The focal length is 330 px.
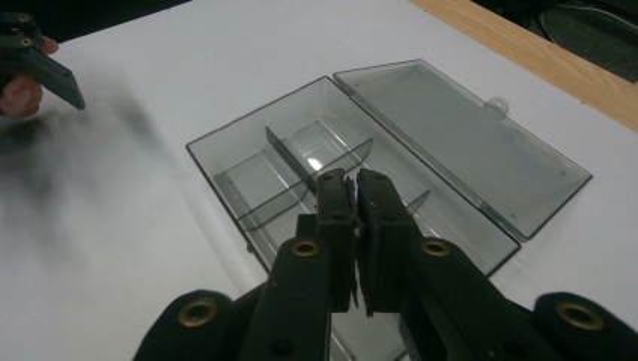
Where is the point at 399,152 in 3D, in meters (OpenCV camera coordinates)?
(0.067, -0.023, 0.270)

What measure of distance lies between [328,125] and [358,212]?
0.21 metres

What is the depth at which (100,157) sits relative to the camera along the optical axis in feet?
0.91

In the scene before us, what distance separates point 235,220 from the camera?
191 mm

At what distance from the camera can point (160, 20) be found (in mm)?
394

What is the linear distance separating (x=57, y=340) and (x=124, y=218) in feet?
0.27

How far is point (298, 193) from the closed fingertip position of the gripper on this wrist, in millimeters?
127

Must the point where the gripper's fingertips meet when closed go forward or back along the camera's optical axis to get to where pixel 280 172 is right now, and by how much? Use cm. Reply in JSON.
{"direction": "forward", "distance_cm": 15.2}

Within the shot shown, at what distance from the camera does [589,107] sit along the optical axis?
0.30 meters

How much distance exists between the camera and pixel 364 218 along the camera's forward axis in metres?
0.09

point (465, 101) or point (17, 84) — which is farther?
point (465, 101)

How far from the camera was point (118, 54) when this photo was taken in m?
0.36

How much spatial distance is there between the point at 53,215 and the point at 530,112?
0.41 meters

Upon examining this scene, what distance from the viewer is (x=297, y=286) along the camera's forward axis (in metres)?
0.06

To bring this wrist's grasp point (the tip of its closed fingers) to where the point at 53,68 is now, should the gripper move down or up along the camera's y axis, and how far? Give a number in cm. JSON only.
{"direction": "up", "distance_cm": 7.8}

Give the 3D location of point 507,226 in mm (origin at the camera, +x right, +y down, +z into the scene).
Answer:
(110, 27, 189)

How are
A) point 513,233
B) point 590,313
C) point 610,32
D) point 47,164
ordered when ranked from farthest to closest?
1. point 610,32
2. point 47,164
3. point 513,233
4. point 590,313

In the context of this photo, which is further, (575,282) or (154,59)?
(154,59)

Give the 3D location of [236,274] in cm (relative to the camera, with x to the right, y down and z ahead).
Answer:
(-5.5, 6.3, 22.0)

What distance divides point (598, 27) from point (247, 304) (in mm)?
1995

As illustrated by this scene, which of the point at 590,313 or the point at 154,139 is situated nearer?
the point at 590,313

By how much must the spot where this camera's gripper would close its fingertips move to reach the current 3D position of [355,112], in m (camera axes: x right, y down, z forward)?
(0.021, -0.061, 0.148)

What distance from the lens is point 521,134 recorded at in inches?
11.18

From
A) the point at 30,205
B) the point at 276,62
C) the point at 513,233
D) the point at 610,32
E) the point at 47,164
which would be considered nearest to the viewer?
the point at 513,233

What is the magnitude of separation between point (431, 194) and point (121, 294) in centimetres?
22.7

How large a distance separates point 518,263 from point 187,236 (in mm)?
231

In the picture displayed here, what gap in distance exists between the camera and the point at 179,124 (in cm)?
29.7
